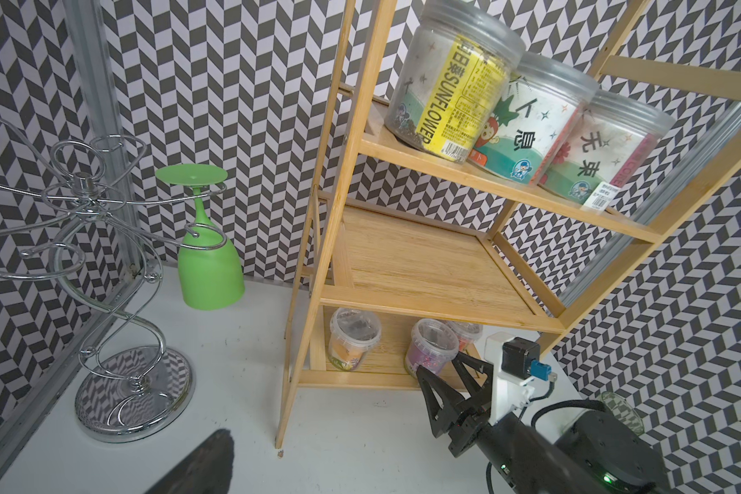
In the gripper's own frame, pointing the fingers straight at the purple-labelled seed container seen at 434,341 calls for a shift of 117 mm to the right and 196 mm down.
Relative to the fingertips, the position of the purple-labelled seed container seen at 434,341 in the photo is higher.
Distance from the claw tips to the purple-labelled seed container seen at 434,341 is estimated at 360 mm.
